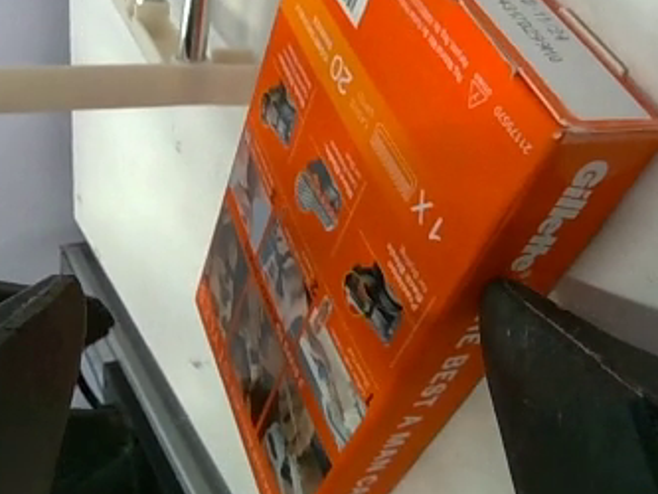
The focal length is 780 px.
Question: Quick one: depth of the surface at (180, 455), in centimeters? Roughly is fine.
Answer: Roughly 41 cm

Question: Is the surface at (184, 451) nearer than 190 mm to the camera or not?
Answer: No

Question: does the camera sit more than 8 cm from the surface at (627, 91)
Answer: Yes

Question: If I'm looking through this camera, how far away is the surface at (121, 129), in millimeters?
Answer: Roughly 472 mm

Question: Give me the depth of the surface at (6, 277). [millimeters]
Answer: Roughly 693 mm

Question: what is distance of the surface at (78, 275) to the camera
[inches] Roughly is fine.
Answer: Roughly 26 in

